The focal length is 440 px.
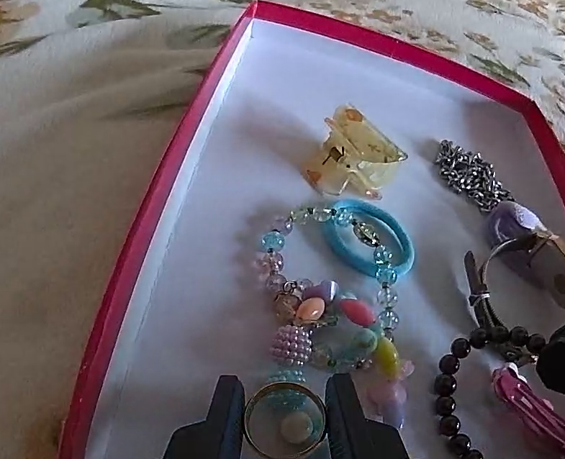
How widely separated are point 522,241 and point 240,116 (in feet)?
0.494

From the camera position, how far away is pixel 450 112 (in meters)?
0.278

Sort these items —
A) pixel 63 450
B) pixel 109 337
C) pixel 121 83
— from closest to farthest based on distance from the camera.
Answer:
pixel 63 450
pixel 109 337
pixel 121 83

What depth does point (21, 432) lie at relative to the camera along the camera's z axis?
0.373 ft

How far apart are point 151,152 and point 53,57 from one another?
138mm

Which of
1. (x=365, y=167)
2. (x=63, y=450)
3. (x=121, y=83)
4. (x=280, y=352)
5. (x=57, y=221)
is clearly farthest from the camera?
(x=121, y=83)

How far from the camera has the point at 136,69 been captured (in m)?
0.252

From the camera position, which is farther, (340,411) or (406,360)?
(406,360)

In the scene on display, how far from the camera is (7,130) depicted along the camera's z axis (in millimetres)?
205

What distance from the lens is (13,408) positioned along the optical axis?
118mm

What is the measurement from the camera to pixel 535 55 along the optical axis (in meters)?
0.412

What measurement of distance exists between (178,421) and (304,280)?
0.067 meters

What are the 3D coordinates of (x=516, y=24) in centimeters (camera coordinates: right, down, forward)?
(28.7, -26.3, 45.4)

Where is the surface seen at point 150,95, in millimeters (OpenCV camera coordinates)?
(-72, -74, 227)

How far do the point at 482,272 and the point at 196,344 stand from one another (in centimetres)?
12.2

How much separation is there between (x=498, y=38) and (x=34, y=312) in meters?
0.486

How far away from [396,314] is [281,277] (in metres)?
0.046

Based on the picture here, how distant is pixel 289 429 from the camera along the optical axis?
120 mm

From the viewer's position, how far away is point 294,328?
138 mm

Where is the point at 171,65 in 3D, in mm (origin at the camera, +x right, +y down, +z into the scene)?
(-68, -103, 257)

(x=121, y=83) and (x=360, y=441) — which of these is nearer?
(x=360, y=441)

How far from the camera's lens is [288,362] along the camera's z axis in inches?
5.25

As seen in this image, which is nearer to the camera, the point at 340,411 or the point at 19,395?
the point at 340,411
